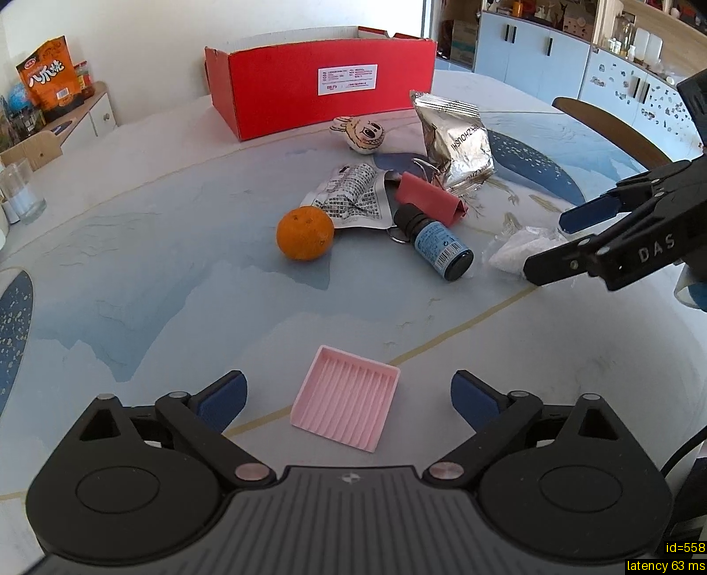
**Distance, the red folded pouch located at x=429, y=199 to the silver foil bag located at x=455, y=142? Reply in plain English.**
The segment joining the red folded pouch located at x=429, y=199 and the silver foil bag located at x=455, y=142 has a length of 2.8 inches.

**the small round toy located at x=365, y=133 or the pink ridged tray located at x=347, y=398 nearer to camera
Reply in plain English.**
Looking at the small round toy located at x=365, y=133 and the pink ridged tray located at x=347, y=398, the camera sits closer to the pink ridged tray.

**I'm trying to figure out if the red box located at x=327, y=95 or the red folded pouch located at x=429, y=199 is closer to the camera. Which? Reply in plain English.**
Of the two, the red box located at x=327, y=95 and the red folded pouch located at x=429, y=199, the one nearest the camera is the red folded pouch.

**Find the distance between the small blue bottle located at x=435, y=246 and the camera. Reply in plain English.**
The distance from the camera to the small blue bottle located at x=435, y=246 is 7.8 inches.

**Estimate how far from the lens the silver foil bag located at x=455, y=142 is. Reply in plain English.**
The silver foil bag located at x=455, y=142 lies at roughly 9.9 inches from the camera.

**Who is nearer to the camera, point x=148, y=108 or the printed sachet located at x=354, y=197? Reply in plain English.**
Looking at point x=148, y=108 and the printed sachet located at x=354, y=197, what sits nearer the lens is the printed sachet located at x=354, y=197.

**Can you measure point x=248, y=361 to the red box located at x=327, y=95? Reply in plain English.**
distance from point x=248, y=361 to the red box located at x=327, y=95 is roughly 12.7 inches

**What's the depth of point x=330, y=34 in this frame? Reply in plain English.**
The picture puts point x=330, y=34 at a depth of 17.3 inches.

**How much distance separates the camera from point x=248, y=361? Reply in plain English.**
Point x=248, y=361 appears at a camera distance of 6.6 inches.

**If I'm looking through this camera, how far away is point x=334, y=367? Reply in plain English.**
Looking through the camera, point x=334, y=367 is about 6.4 inches away.

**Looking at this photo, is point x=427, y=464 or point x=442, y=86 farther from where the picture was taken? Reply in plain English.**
Measured from the camera, the farther of point x=427, y=464 and point x=442, y=86 is point x=442, y=86.

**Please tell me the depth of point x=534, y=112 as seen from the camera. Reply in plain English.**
The depth of point x=534, y=112 is 19.0 inches.

